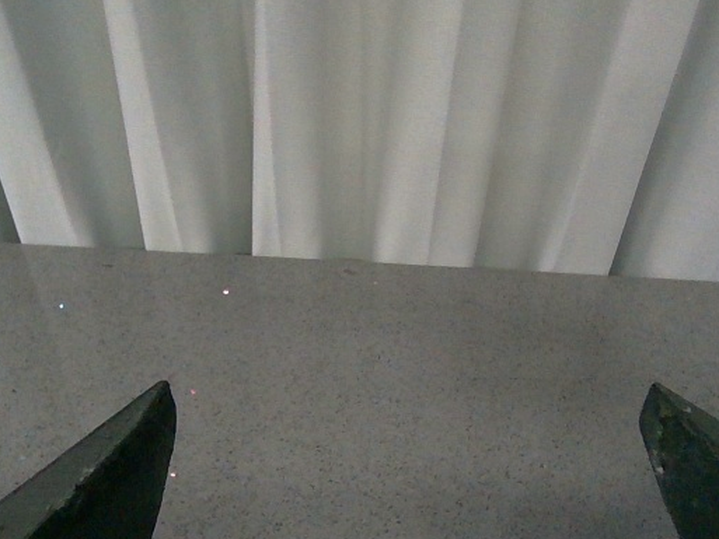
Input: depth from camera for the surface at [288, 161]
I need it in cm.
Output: 59.8 cm.
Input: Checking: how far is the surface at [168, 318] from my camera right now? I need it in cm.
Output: 55.6 cm.
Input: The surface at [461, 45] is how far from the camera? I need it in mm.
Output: 529 mm.
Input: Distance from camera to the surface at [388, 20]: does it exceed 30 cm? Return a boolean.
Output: True
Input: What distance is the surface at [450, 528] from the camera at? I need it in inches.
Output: 14.4 in.
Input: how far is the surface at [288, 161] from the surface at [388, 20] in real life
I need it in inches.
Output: 6.8 in.
